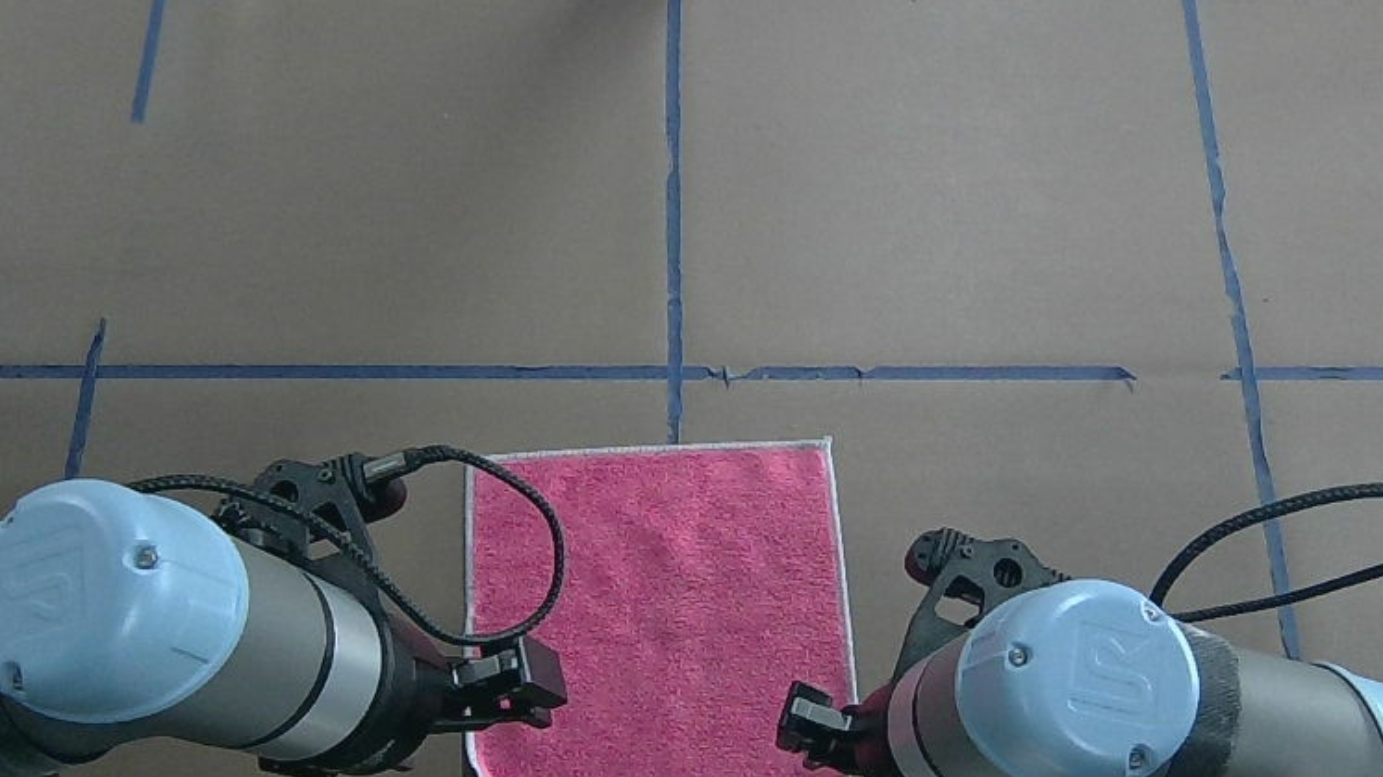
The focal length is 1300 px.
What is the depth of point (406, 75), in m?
0.983
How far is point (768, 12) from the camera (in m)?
1.014
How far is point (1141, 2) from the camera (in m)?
1.020
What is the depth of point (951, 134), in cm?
97.2
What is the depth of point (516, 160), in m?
0.962
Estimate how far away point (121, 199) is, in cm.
94.1
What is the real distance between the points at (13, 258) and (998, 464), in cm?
71.1
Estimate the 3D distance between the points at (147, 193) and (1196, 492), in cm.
76.9
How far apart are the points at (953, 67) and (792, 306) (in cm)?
24.3
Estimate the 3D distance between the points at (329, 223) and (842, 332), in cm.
37.9
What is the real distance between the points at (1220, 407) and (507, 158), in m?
0.542
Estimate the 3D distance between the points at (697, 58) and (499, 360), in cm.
29.3
